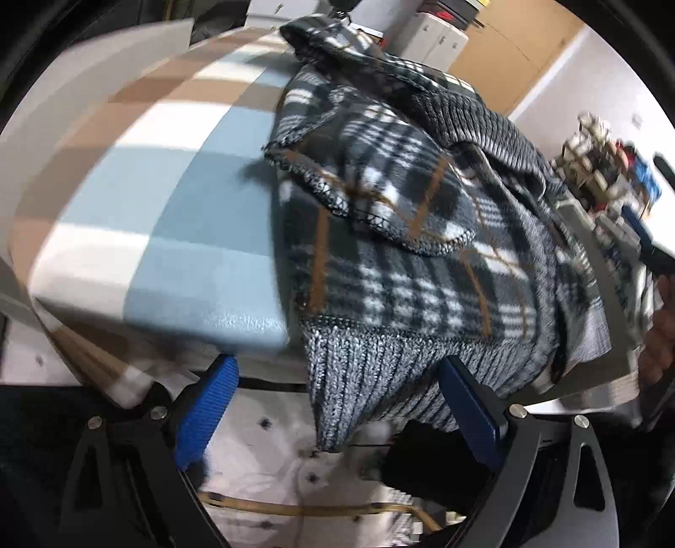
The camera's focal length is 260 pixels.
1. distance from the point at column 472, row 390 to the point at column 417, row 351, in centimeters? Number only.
3
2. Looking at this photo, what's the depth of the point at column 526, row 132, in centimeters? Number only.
141
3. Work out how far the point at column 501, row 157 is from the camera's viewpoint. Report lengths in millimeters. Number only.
191
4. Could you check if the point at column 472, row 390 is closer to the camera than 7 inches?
Yes
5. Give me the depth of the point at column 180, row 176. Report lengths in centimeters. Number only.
11
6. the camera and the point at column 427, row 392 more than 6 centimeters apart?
Yes
